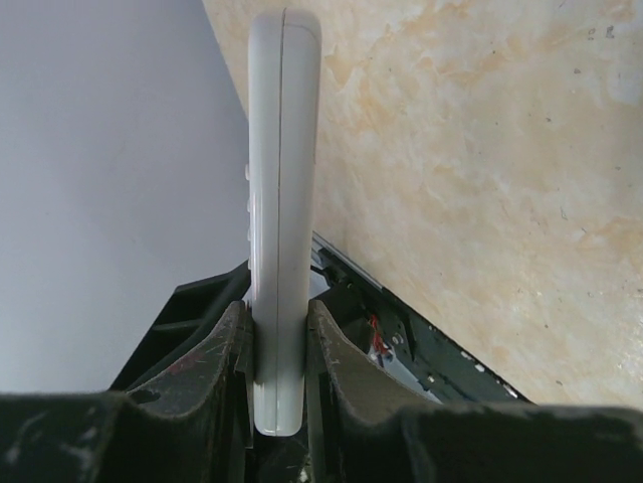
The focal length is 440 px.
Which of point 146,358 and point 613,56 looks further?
point 146,358

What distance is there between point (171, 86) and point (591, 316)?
2.004 feet

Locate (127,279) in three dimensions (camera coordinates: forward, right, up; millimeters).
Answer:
(719, -332, -64)

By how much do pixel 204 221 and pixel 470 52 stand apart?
1.956 feet

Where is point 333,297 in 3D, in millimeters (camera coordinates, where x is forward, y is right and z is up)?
(537, 13, -69)

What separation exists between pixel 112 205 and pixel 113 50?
227 mm

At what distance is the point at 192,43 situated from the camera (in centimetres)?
63.4

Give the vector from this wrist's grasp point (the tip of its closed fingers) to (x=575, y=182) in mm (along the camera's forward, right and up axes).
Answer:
(61, 132, 49)

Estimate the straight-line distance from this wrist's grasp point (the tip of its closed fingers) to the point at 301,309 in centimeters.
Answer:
2.4

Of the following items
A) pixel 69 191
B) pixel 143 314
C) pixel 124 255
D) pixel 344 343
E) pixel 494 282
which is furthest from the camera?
pixel 143 314

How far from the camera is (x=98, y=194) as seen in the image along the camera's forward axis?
2.127 ft

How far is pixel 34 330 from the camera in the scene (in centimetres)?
67.4

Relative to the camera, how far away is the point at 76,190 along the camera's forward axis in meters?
0.632

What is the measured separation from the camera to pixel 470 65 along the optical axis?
22.9cm

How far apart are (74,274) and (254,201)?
0.683 m

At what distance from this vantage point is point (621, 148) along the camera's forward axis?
0.182m

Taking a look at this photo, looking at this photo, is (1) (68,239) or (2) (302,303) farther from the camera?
(1) (68,239)

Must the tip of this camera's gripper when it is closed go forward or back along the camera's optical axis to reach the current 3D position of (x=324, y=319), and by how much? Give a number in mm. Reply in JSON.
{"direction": "back", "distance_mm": 30}

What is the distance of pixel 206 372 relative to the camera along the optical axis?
81 millimetres

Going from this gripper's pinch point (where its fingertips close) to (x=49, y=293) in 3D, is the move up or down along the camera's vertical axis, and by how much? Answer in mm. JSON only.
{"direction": "down", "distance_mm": 62}

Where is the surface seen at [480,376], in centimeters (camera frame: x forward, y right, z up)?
(38.8, 13.9, -11.9)

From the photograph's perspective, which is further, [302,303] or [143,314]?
[143,314]

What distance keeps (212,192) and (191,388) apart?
0.692 metres

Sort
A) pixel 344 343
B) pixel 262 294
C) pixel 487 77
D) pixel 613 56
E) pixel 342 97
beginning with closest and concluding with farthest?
pixel 344 343, pixel 262 294, pixel 613 56, pixel 487 77, pixel 342 97

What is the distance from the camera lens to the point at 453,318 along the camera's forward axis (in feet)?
1.261

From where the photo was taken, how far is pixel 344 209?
486mm
